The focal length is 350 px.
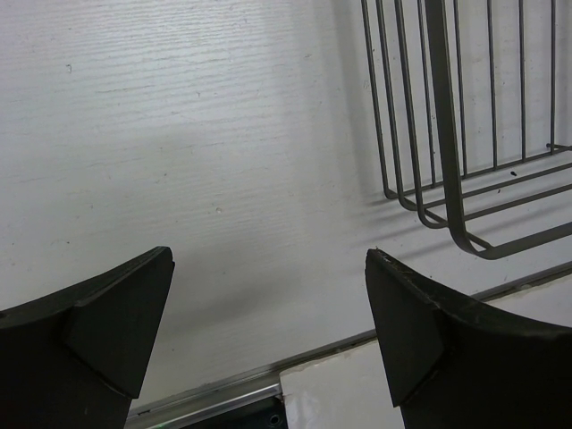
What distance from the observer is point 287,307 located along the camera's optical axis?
278 millimetres

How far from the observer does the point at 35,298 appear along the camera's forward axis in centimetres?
22.5

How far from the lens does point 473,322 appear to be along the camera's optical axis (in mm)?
72

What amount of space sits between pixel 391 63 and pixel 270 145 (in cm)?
11.2

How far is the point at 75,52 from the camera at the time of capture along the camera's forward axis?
0.205 m

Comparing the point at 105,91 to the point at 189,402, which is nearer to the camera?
the point at 105,91

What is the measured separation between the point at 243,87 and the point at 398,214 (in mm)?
158

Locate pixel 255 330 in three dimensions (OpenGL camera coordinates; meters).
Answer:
(-0.019, -0.088, -0.273)

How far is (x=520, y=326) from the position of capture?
6.6 cm

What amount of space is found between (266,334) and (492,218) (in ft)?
0.755

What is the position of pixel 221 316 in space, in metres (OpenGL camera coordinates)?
(-0.044, -0.074, -0.263)

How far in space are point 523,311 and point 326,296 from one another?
0.218 meters

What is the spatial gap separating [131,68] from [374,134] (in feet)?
0.577

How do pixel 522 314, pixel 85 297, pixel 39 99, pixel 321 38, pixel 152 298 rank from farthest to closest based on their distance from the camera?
pixel 522 314 > pixel 321 38 > pixel 39 99 > pixel 152 298 > pixel 85 297

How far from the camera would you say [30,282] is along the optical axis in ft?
0.730

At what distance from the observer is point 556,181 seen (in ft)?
1.096

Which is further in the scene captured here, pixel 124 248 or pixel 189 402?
pixel 189 402

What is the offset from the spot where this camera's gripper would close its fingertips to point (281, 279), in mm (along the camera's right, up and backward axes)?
(7, -31, -122)

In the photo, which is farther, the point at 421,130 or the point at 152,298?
the point at 421,130

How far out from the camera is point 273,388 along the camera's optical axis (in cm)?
28.5

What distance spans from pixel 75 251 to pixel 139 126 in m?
0.091

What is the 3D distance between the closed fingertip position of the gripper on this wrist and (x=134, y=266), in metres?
0.054

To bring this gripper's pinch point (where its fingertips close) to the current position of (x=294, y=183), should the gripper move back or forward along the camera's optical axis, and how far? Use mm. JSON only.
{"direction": "forward", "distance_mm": 110}

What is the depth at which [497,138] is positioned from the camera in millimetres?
304

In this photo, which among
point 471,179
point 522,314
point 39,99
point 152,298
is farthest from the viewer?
point 522,314

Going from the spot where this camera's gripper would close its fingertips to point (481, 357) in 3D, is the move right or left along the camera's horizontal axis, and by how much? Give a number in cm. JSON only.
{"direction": "right", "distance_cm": 4.2}

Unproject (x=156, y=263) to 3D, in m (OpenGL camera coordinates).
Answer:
(-0.047, -0.017, -0.133)
